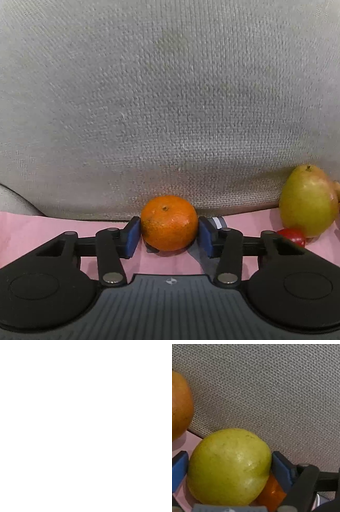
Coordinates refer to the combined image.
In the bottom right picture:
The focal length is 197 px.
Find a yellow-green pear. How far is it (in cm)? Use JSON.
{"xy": [229, 467], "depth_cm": 11.2}
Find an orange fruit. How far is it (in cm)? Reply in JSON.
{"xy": [270, 493], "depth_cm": 14.6}
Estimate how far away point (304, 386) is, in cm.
15.6
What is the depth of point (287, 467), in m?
0.10
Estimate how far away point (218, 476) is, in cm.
11.2
